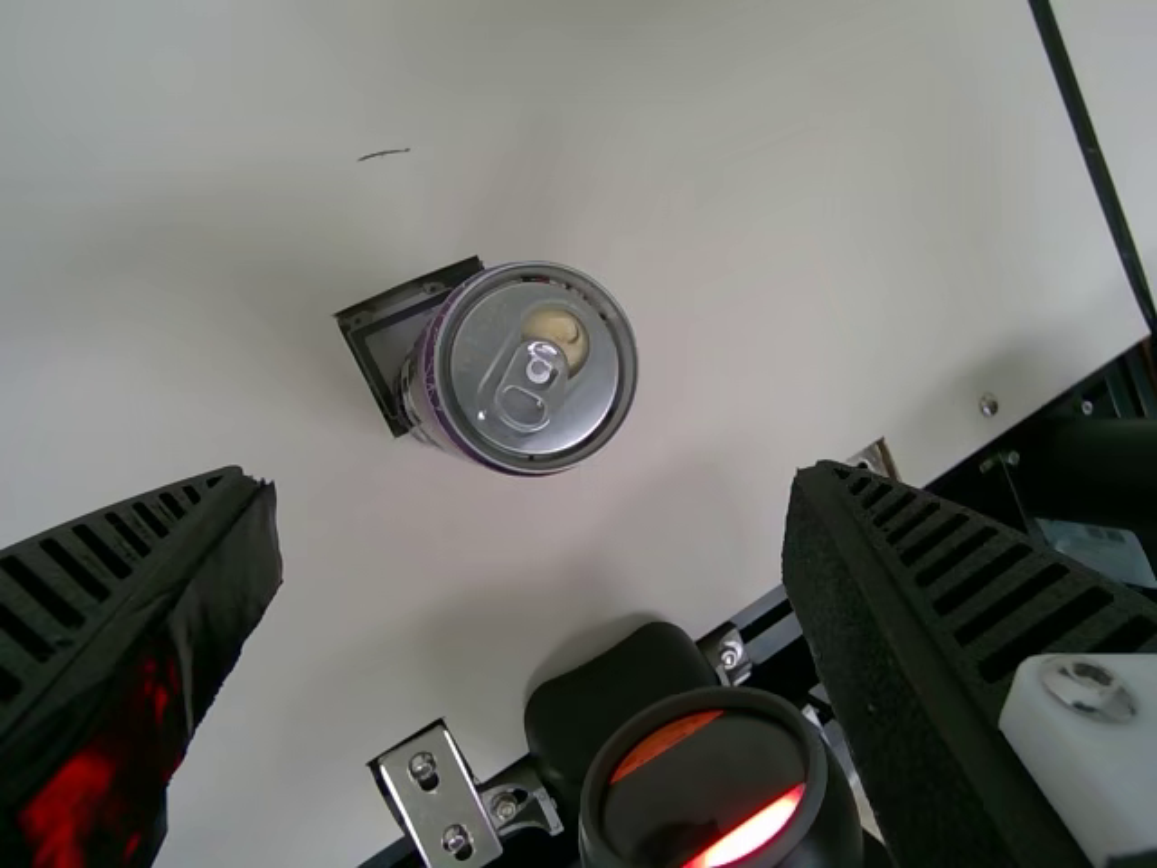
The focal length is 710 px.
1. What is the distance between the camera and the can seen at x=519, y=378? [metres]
About 0.178 m.
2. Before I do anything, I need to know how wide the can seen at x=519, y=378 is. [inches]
About 2.2 in.
